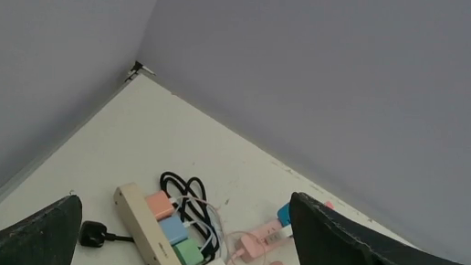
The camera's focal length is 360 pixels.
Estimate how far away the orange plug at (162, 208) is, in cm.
57.1
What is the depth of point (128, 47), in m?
0.769
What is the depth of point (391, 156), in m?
0.783
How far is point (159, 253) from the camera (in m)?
0.507
